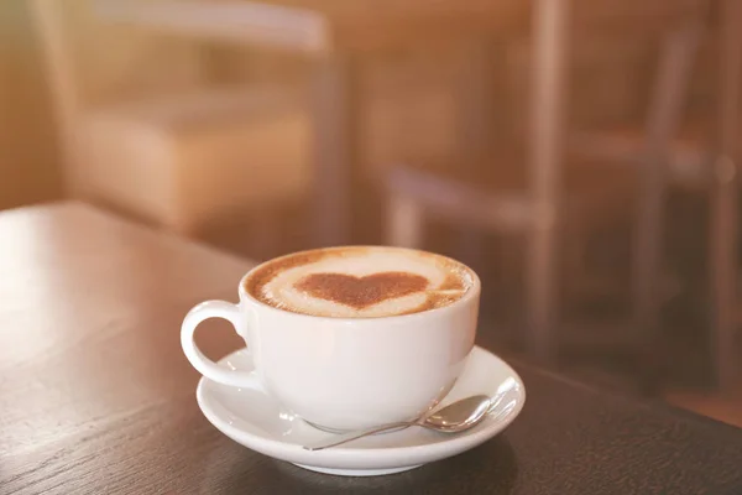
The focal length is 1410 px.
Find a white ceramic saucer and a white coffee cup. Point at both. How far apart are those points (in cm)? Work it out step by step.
White ceramic saucer: at (370, 451), depth ~ 59.8 cm
White coffee cup: at (344, 359), depth ~ 61.3 cm
Difference across the image ~ 3.9 cm
Depth difference = 61.3 - 59.8 = 1.5 cm
Total distance = sqrt(difference across the image**2 + depth difference**2) = sqrt(3.9**2 + 1.5**2) = 4.2 cm
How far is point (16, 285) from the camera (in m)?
0.888
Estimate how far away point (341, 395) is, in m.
0.620
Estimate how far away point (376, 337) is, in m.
0.608
